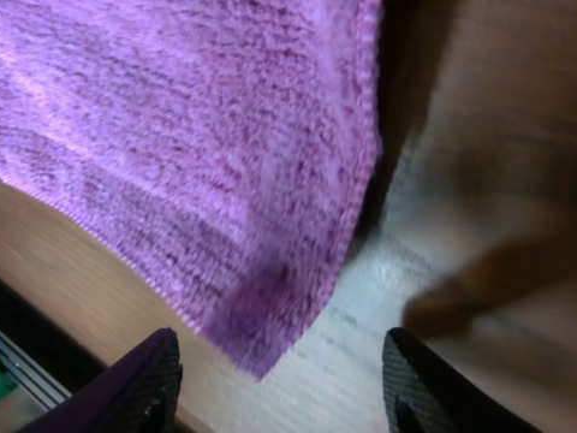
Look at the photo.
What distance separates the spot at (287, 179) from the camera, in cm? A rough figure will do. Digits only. 9
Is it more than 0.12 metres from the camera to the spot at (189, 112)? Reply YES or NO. NO
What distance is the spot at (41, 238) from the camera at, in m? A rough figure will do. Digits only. 0.19
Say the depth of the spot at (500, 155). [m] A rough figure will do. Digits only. 0.07
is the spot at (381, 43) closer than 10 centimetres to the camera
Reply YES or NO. YES
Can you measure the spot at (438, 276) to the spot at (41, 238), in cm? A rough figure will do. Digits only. 18
